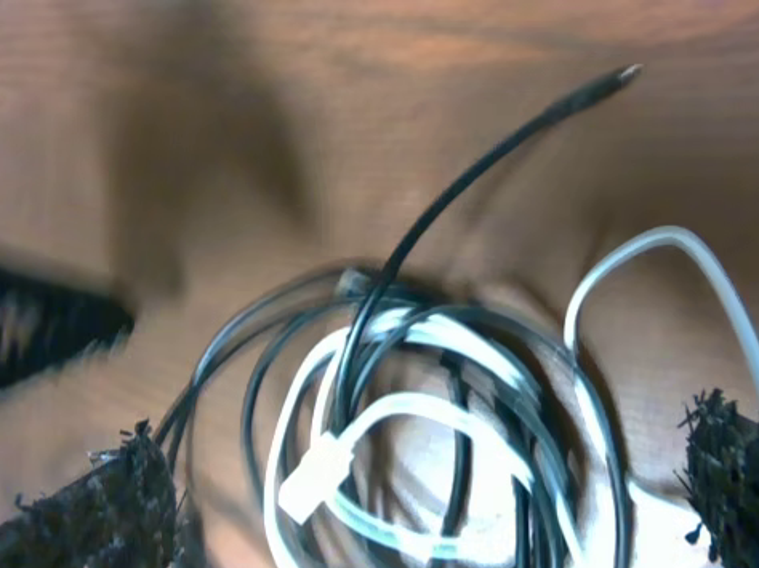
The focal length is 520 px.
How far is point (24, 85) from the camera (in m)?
0.343
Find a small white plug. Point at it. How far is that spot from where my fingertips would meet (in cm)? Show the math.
Where the fingertips would meet: at (410, 476), depth ≈ 9.5 cm
Small white plug: at (311, 485), depth ≈ 19.6 cm
Ahead = object depth − fingertip depth = 19.6 − 9.5 = 10.1 cm
Right of the fingertips ≈ -3.8 cm
Down from the fingertips ≈ 4.1 cm
Distance = √(ahead² + right² + down²) = √(10.1² + (-3.8)² + 4.1²) = 11.5 cm
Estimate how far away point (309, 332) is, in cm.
22.4
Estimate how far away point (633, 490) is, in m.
0.164
